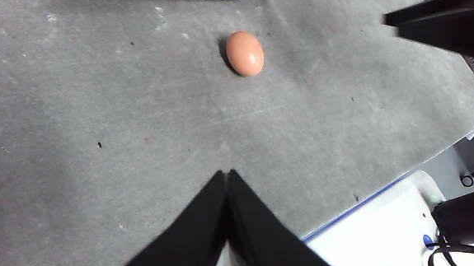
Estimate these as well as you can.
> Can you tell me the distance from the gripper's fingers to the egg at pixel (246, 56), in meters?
Around 0.339 m to the egg at pixel (246, 56).
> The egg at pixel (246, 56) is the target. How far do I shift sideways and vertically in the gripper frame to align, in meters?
The gripper should go 0.022 m right and 0.050 m down.
